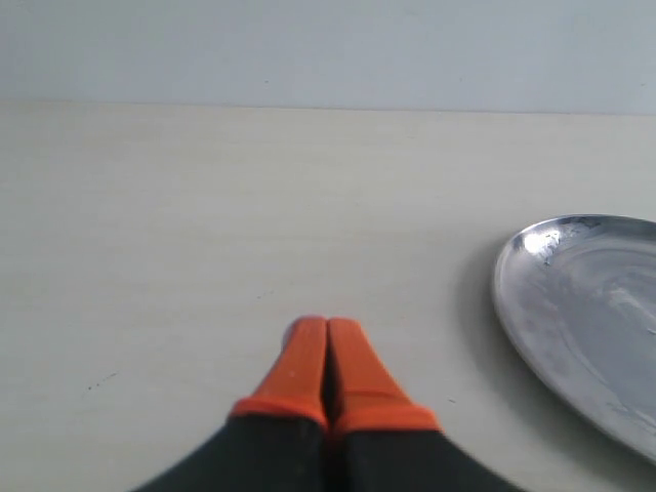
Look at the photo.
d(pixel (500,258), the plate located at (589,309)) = 7.1 centimeters
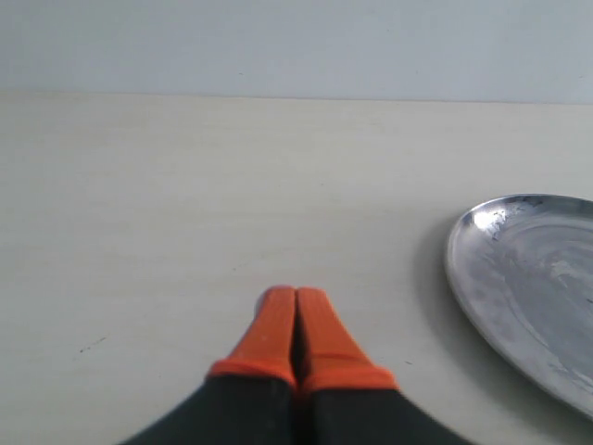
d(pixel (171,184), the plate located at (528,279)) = 34.1 centimeters
